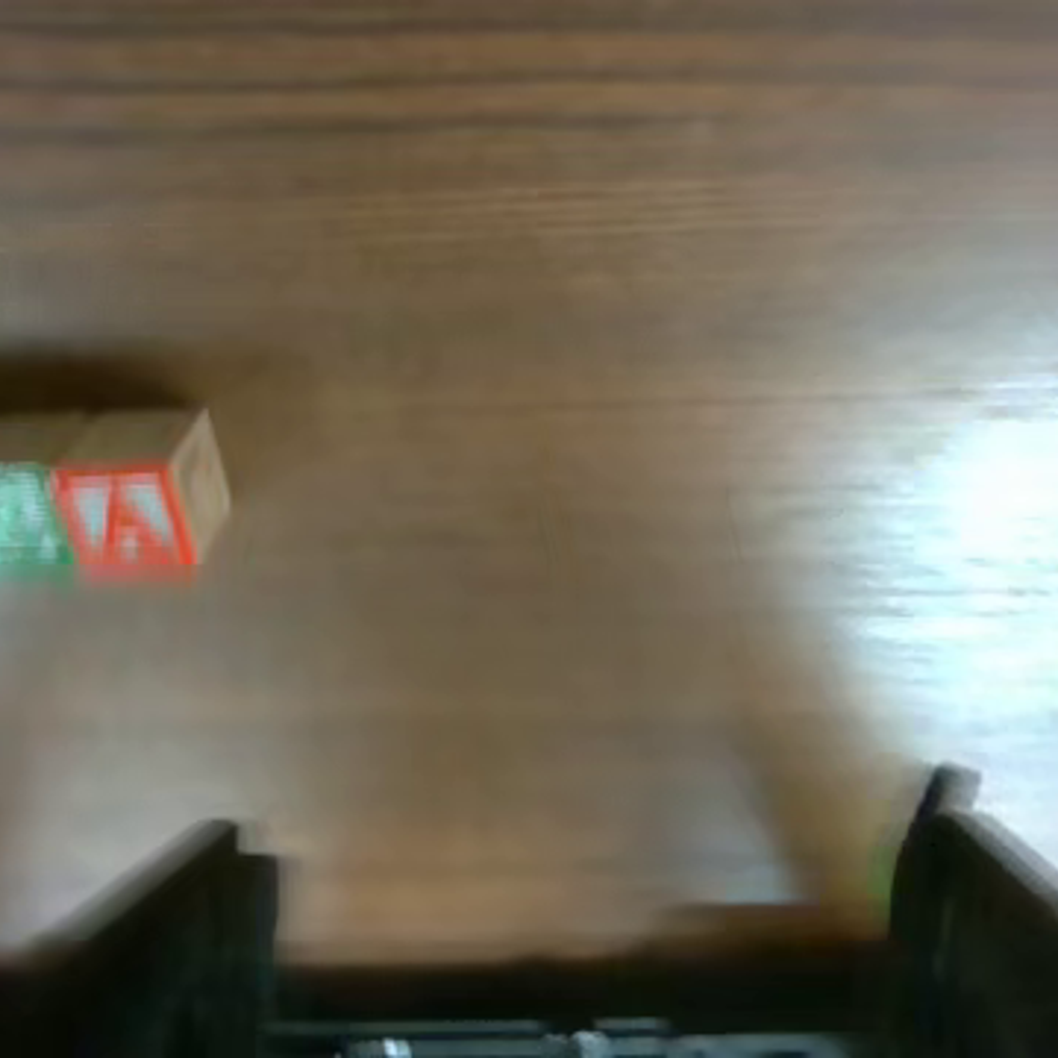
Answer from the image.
depth of the cube located at 142,498
[millimeters] -> 220 millimeters
How broad is the cube located at 142,498 in millimeters? -> 41 millimeters
